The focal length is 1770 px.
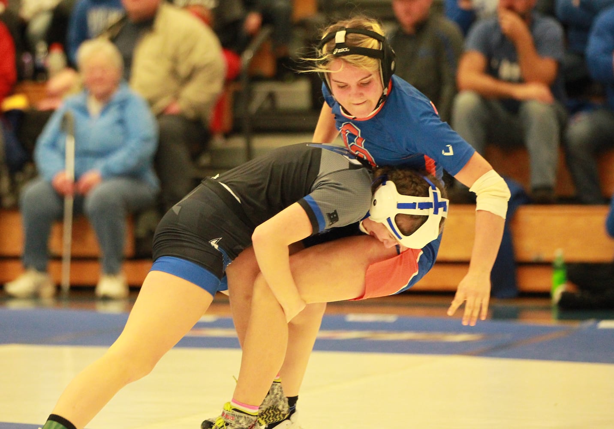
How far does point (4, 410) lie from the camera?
230 inches

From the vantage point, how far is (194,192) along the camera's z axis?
17.5ft

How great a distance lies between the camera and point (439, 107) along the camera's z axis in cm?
1319

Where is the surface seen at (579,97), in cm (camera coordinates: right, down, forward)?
(215, -93, 1403)

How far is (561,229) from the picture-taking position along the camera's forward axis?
12.4 m

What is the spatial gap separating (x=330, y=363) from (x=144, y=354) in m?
3.30

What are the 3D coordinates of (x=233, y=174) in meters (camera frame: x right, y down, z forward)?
(-0.22, -0.12, 5.36)

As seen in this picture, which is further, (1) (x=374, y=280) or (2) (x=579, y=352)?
(2) (x=579, y=352)

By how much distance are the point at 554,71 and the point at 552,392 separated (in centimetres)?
682

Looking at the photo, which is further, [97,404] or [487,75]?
[487,75]

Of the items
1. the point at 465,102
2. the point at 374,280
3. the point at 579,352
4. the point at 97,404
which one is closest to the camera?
the point at 97,404

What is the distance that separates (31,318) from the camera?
432 inches

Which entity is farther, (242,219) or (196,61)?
(196,61)

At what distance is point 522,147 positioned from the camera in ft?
43.7

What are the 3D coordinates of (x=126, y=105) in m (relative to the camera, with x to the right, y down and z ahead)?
(-1.37, -0.83, 13.48)

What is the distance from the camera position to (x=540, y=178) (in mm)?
12523

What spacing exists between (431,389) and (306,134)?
9176 mm

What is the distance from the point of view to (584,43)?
1380 cm

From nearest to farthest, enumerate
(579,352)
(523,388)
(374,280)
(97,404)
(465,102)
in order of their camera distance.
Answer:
1. (97,404)
2. (374,280)
3. (523,388)
4. (579,352)
5. (465,102)

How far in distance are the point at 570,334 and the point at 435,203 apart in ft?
14.3

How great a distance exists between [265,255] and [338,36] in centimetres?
79

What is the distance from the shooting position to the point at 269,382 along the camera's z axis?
4.96 m

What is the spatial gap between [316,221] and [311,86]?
35.7 feet
